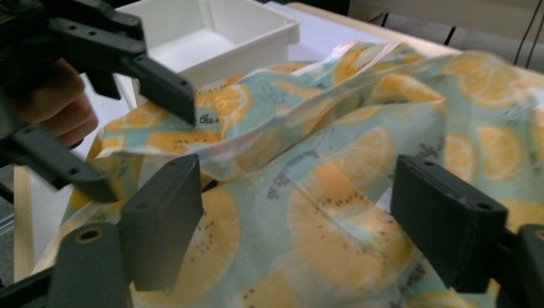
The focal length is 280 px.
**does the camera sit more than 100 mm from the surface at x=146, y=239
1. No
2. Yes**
1.

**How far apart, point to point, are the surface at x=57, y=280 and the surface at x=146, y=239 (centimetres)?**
1.9 cm.

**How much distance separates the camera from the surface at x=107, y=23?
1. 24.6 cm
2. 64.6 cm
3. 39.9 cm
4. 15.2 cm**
4.

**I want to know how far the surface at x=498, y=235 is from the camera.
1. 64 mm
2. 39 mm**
1.

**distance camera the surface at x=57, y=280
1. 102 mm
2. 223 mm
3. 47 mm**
3.

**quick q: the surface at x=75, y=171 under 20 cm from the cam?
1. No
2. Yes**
2.

